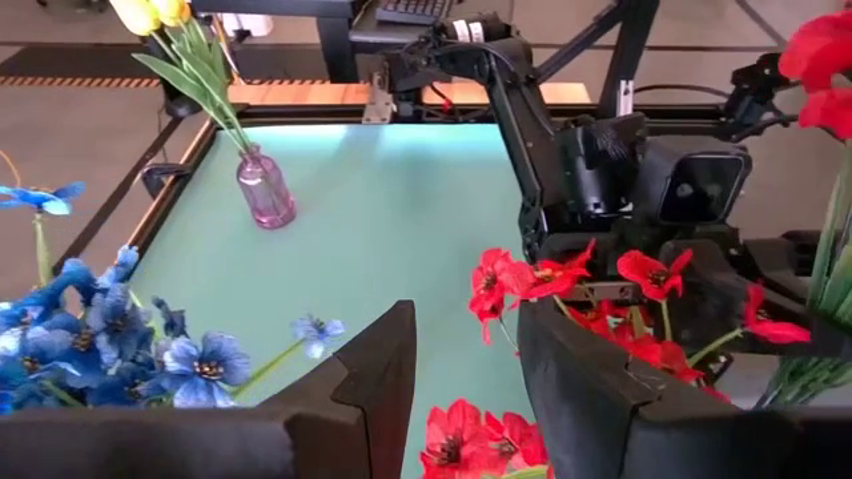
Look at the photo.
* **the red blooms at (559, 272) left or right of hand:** right
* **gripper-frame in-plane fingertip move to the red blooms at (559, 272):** right 0.06m / down 0.04m
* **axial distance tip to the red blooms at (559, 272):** 0.11m
